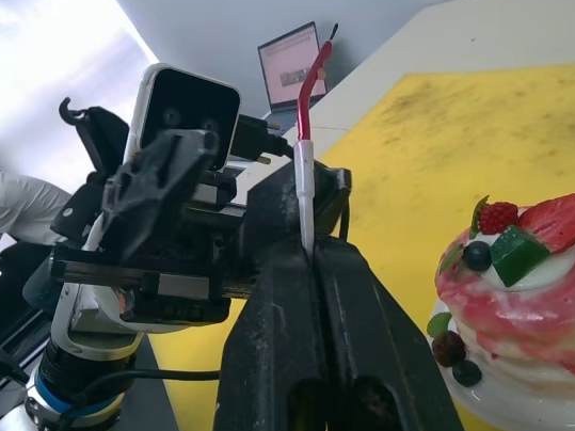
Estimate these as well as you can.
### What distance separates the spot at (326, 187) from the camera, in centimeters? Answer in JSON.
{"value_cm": 11.5}

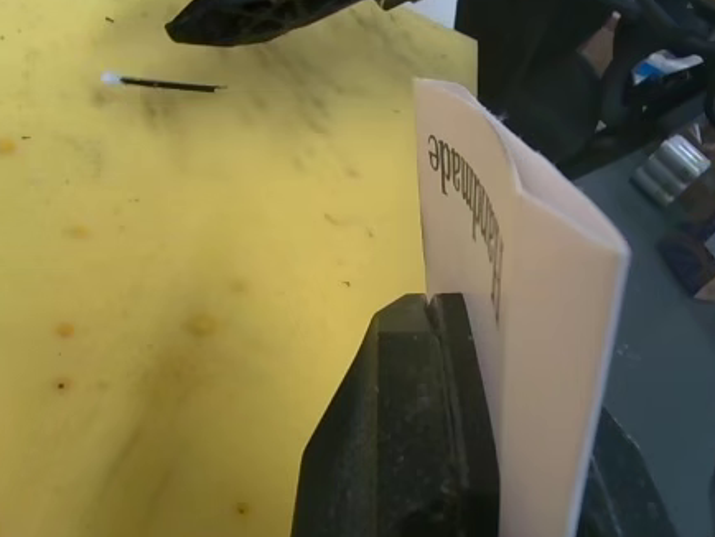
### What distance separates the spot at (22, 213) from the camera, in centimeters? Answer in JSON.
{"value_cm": 18.2}

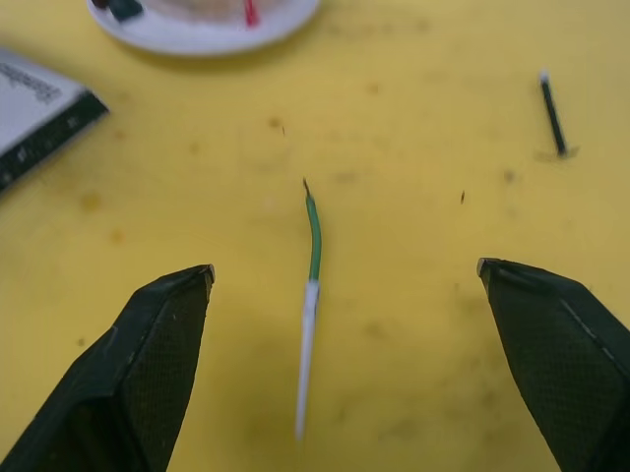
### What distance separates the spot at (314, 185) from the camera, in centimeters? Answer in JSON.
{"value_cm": 14.8}

